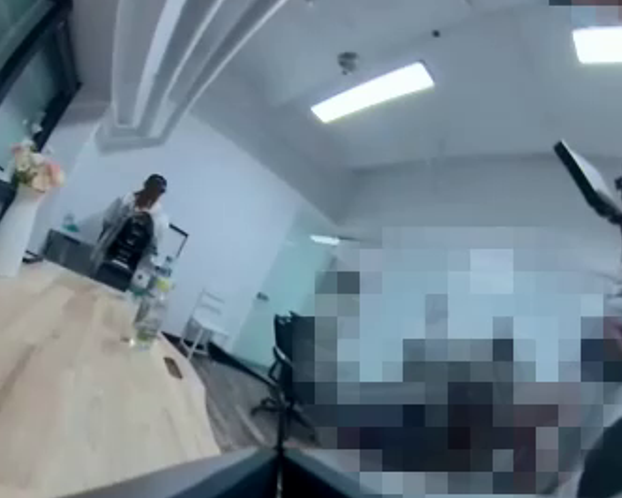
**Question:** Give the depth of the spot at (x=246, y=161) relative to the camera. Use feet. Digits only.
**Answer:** 12.0

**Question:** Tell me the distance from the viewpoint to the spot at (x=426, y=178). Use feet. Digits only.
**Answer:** 12.5

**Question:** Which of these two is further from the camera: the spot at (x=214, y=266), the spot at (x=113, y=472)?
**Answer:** spot at (x=214, y=266)

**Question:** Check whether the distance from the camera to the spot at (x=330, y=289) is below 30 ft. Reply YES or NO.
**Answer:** YES

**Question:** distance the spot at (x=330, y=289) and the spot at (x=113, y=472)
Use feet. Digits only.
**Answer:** 14.0

